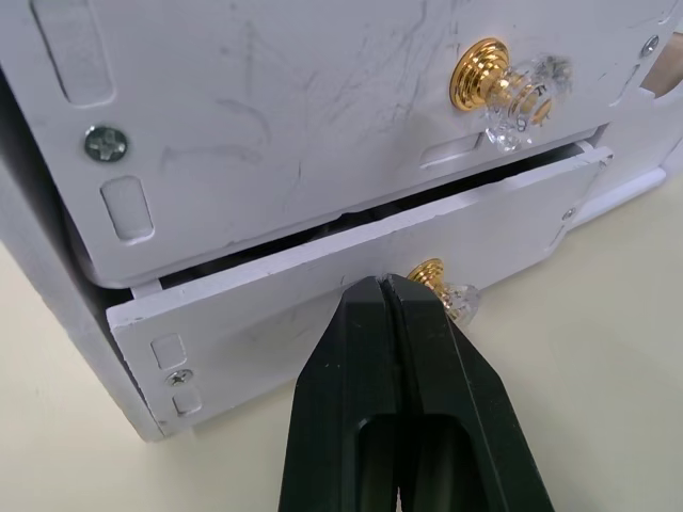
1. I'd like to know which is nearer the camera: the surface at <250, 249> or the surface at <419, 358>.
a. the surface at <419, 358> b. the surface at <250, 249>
a. the surface at <419, 358>
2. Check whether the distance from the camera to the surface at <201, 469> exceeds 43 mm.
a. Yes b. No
a. Yes
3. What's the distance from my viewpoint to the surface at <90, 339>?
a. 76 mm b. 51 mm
a. 76 mm
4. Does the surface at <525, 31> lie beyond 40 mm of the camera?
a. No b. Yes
b. Yes
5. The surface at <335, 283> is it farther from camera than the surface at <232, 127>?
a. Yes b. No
a. Yes
